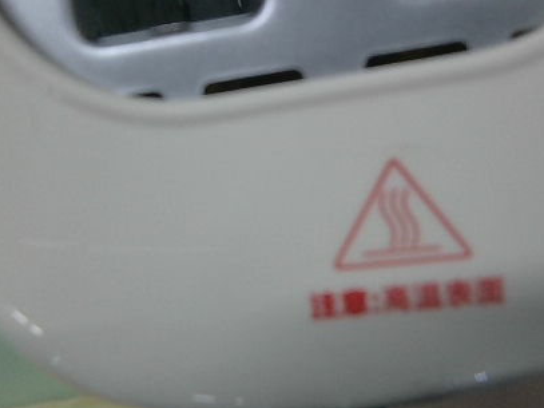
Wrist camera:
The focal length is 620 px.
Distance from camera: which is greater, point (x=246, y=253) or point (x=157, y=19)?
point (x=157, y=19)
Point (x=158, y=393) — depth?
3.6 in
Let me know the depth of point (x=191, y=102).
3.2 in
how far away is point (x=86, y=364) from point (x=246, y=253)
1.2 in
